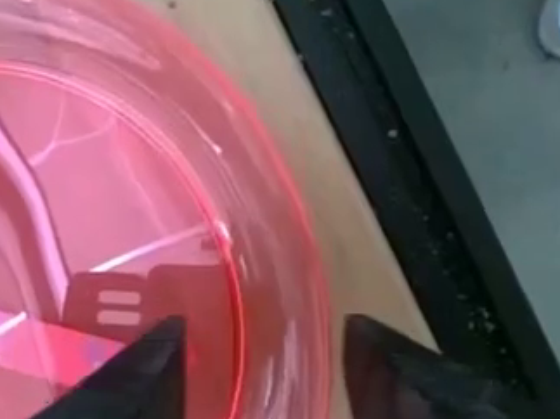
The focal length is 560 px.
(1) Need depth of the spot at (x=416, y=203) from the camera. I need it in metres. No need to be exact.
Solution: 0.13
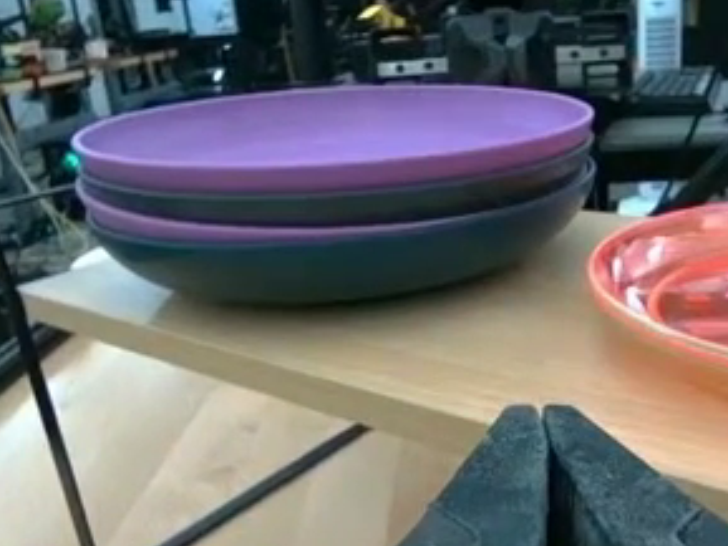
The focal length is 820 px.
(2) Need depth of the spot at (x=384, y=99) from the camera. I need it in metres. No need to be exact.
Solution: 0.41
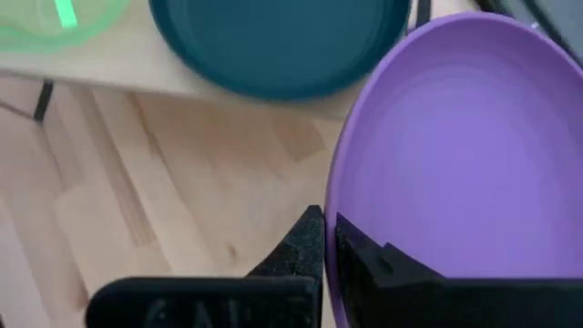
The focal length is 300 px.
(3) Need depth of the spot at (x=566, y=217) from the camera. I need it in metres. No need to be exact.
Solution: 0.16
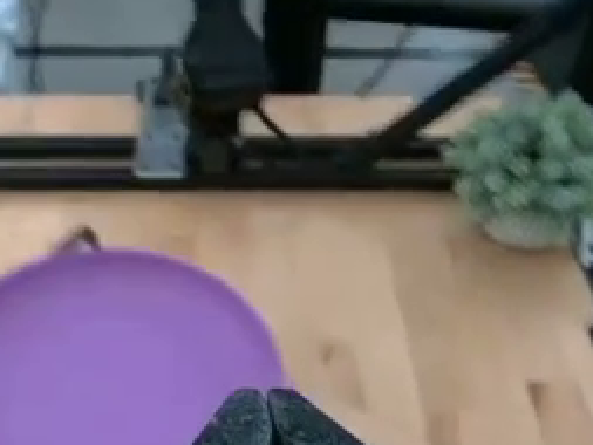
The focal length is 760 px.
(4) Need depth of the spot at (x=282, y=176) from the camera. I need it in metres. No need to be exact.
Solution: 0.84
